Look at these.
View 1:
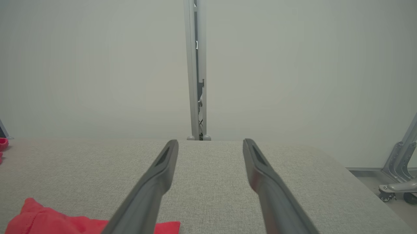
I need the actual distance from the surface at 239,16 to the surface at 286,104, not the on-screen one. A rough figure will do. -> 15 inches
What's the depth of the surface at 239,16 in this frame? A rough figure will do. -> 22 inches
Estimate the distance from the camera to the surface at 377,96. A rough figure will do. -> 25 inches
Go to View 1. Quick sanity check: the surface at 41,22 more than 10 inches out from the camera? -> Yes
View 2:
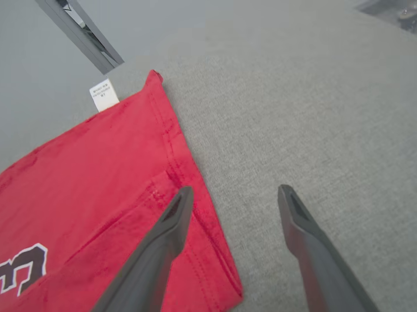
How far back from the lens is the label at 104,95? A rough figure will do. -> 10 inches
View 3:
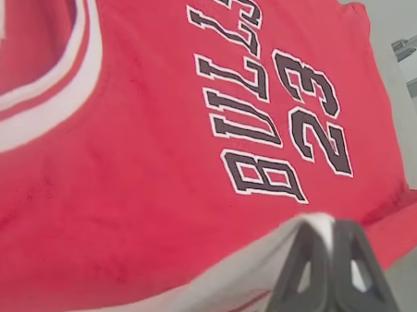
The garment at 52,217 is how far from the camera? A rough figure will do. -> 7 inches
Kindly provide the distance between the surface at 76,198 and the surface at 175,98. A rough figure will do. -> 3 inches
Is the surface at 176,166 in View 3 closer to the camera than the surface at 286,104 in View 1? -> Yes
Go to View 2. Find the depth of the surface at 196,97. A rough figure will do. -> 8 inches
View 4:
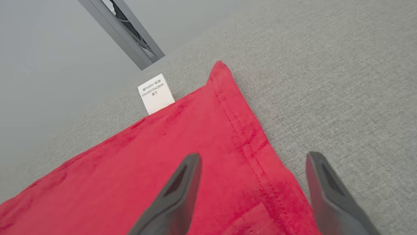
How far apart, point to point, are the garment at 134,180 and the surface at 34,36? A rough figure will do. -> 22 inches
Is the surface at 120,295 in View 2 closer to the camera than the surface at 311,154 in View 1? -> Yes
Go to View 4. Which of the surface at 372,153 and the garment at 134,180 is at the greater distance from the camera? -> The garment at 134,180
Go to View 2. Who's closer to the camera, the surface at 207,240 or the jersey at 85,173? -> The surface at 207,240
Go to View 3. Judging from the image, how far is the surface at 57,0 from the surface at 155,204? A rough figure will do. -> 4 inches
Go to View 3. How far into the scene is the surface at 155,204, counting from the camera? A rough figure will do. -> 8 inches
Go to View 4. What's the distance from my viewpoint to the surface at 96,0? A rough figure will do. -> 24 inches
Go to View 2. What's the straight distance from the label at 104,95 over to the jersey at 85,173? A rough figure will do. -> 4 inches
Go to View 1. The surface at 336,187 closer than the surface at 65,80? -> Yes
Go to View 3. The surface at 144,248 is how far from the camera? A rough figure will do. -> 8 inches
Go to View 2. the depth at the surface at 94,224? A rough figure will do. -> 6 inches
